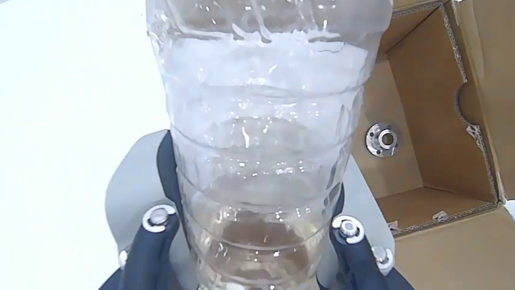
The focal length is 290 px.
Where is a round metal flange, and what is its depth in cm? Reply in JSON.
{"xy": [383, 140], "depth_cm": 47.2}
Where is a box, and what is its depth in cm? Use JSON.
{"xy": [486, 84], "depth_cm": 30.2}
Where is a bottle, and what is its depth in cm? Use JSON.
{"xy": [269, 13], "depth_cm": 6.7}
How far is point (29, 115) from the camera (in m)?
0.477
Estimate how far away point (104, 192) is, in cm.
47.6
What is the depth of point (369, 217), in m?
0.099
